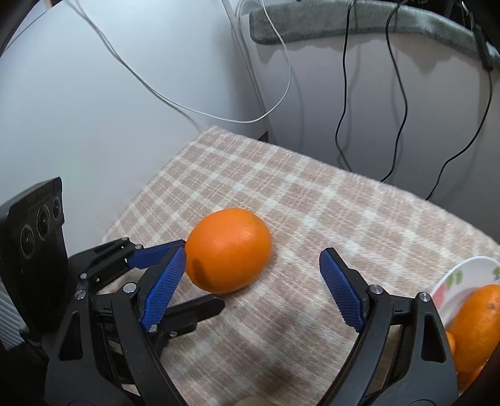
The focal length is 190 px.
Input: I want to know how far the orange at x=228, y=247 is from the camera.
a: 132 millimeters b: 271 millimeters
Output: a
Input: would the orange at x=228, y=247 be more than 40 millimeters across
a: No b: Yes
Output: b
